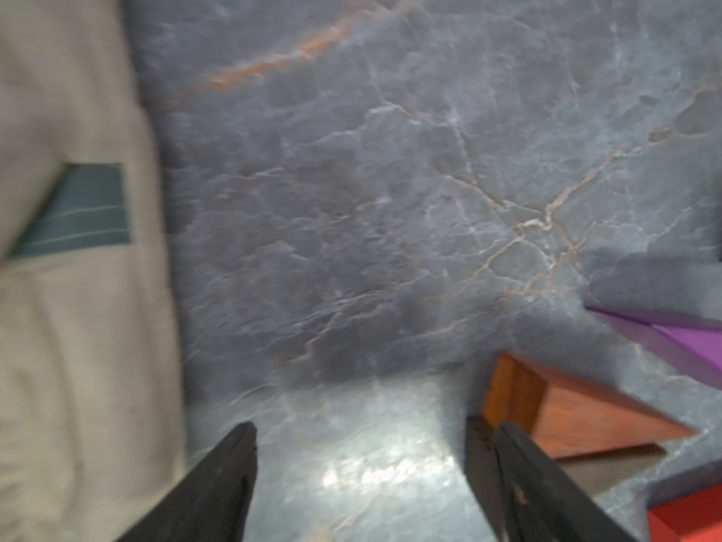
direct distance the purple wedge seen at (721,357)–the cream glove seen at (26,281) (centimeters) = 22.3
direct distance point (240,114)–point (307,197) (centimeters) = 3.5
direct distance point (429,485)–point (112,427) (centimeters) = 11.6
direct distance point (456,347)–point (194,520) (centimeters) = 9.5
